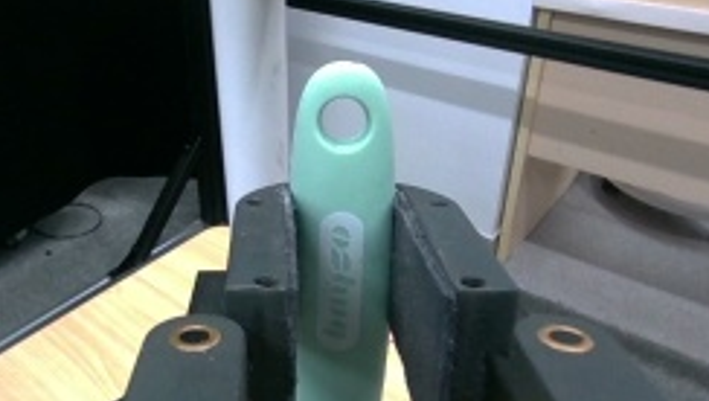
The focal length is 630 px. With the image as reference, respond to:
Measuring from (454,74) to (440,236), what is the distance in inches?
59.17

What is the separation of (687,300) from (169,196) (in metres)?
1.338

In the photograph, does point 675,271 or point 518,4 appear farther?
point 675,271

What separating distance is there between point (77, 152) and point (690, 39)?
1482 mm

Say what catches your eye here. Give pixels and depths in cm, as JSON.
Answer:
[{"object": "mint-green spatula", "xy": [341, 286], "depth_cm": 10.8}]

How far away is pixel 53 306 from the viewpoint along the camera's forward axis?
154.0 cm

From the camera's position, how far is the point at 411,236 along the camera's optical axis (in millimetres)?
93

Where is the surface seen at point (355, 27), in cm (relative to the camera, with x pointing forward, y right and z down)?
(163.8, 0.0, -44.6)

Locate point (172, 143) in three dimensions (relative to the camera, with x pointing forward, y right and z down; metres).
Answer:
(2.009, -0.594, -0.185)

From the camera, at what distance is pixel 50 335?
0.596m

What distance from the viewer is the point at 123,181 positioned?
79.04 inches

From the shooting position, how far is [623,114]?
1.413 m

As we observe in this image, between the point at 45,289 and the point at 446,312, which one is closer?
the point at 446,312

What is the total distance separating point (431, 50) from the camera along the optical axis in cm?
155.0

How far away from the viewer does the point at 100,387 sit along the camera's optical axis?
1.785 ft

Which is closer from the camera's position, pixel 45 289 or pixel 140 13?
pixel 45 289

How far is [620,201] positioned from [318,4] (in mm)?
1213

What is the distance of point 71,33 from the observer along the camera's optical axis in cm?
154.2
